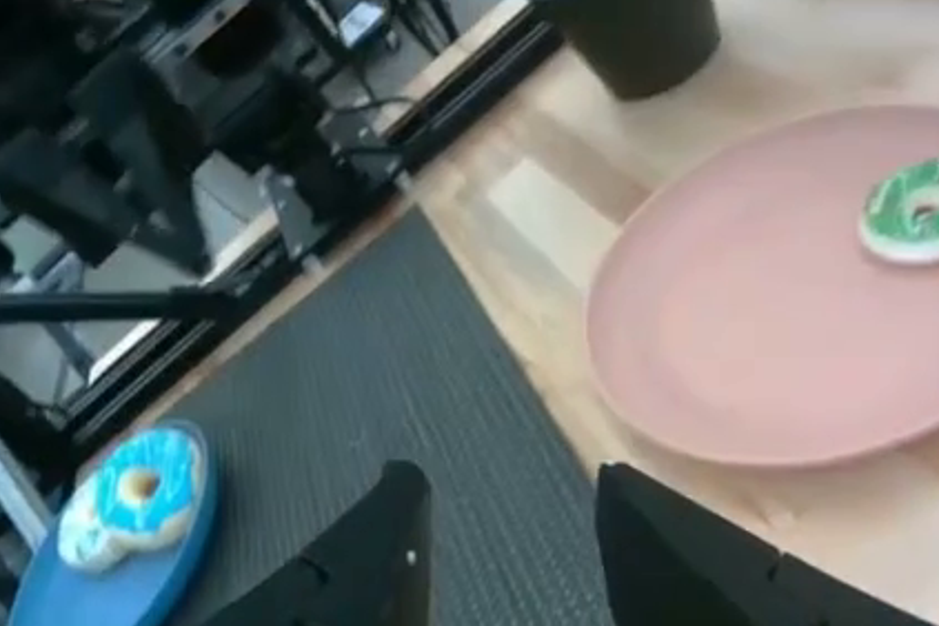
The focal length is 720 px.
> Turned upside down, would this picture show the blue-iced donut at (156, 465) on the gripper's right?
yes
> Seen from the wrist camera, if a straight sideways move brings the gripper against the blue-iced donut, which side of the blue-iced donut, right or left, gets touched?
right
